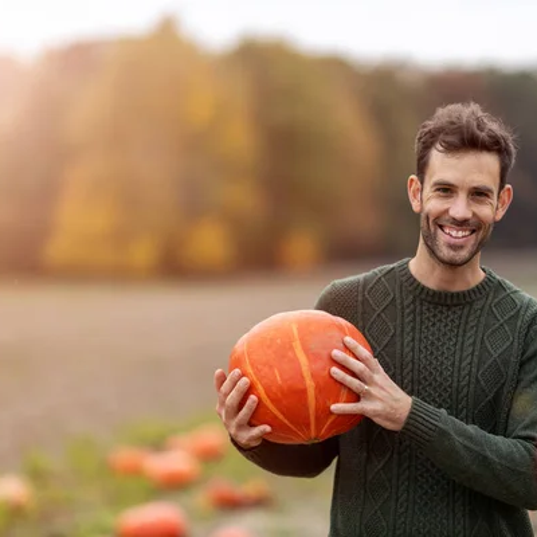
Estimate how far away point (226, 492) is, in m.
5.918
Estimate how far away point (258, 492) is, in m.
6.039
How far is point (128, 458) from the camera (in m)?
6.766
